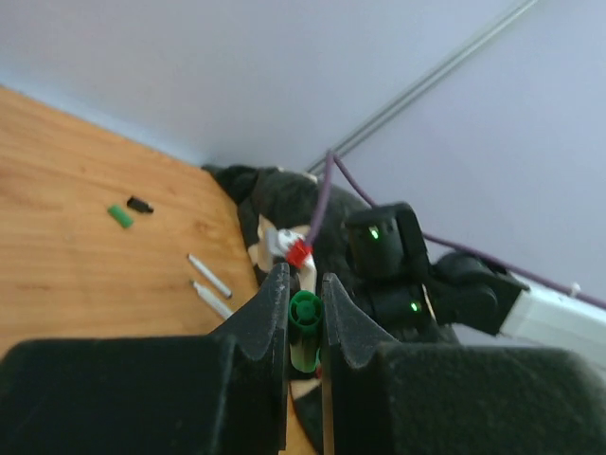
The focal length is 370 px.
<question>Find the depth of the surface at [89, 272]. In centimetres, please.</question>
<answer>Approximately 36 cm</answer>
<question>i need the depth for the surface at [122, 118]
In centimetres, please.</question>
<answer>Approximately 56 cm</answer>
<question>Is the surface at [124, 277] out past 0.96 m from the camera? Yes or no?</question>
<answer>No</answer>
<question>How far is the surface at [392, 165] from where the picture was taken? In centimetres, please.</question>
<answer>Approximately 91 cm</answer>
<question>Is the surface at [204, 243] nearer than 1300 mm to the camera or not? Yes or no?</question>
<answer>Yes</answer>
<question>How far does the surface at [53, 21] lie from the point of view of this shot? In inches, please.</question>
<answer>Approximately 16 in</answer>
